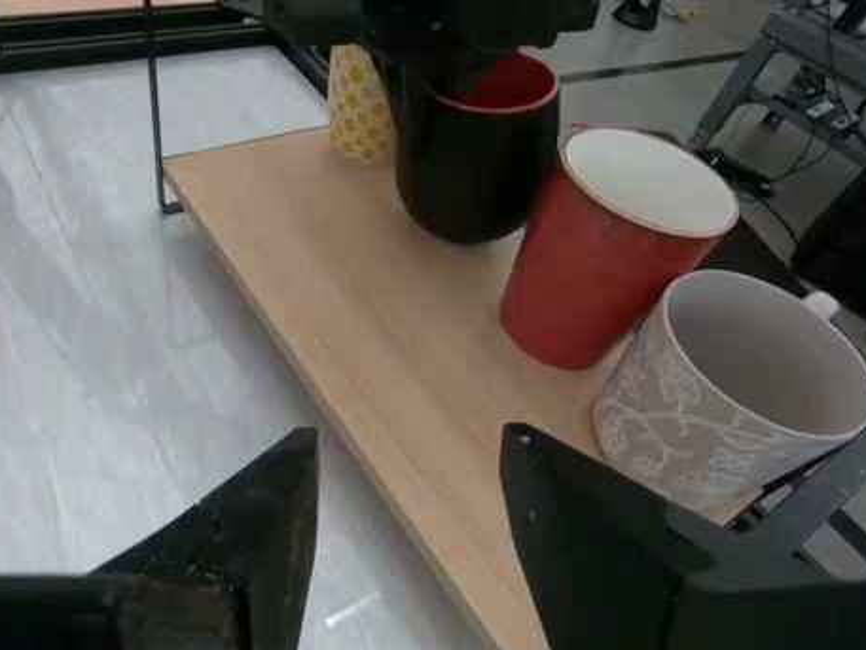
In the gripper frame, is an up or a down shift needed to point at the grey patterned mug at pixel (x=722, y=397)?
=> You'd move down.
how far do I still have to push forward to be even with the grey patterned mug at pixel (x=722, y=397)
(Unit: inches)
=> Estimated 5.3 inches.
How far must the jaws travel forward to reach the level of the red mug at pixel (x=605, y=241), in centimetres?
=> About 20.2 centimetres, forward only.
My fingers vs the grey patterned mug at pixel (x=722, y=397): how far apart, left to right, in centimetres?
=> That's 14.5 centimetres right.
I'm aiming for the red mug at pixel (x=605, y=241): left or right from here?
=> right
